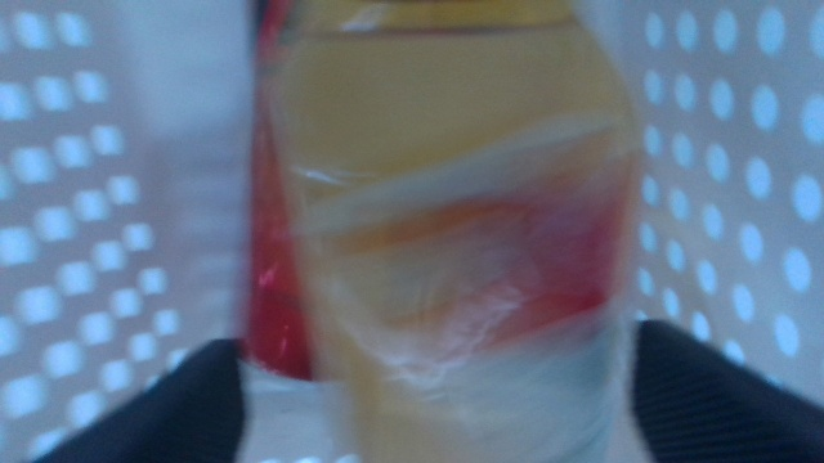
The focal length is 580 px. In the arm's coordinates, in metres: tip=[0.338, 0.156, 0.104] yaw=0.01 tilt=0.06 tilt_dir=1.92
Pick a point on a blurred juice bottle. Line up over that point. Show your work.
Blurred juice bottle: at (449, 220)
Spot straight below the gripper: (429, 213)
Offset right in the picture: about 0.008 m
Offset up in the picture: about -0.003 m
Picture right, in the arm's axes = (cos(yaw), sin(yaw)) = (cos(0.01), sin(0.01)) = (1.000, 0.010)
Picture up, in the arm's axes = (-sin(yaw), cos(yaw)) = (-0.010, 1.000)
Move = offset right * picture right + offset up * picture up = 0.008 * (1.000, 0.010) + (-0.003) * (-0.010, 1.000) = (0.008, -0.003) m
Goal = tip + move = (0.338, 0.156) + (0.008, -0.003) = (0.346, 0.153) m
Length of the move = sqrt(0.008^2 + (-0.003)^2) = 0.009 m
Lined up before the move (within 0.02 m)? 0.009 < 0.02, so yes
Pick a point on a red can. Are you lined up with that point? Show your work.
Red can: at (278, 283)
Spot straight below the gripper: (429, 213)
Offset right in the picture: about -0.058 m
Offset up in the picture: about -0.022 m
Picture right, in the arm's axes = (cos(yaw), sin(yaw)) = (cos(0.01), sin(0.01)) = (1.000, 0.010)
Picture up, in the arm's axes = (-sin(yaw), cos(yaw)) = (-0.010, 1.000)
Move = offset right * picture right + offset up * picture up = -0.058 * (1.000, 0.010) + (-0.022) * (-0.010, 1.000) = (-0.058, -0.023) m
Goal = tip + move = (0.338, 0.156) + (-0.058, -0.023) = (0.280, 0.133) m
Length of the move = sqrt((-0.058)^2 + (-0.023)^2) = 0.062 m
Lined up (within 0.02 m)? 0.062 >= 0.02, so no
